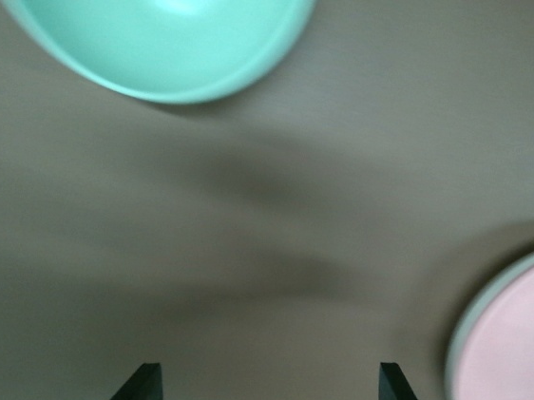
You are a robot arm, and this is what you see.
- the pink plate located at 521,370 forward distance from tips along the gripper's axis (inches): 5.0
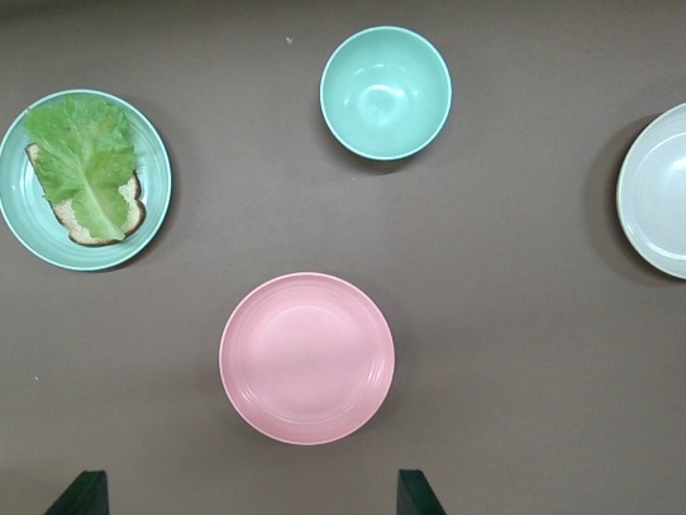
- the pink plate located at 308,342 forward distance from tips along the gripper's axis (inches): 16.2
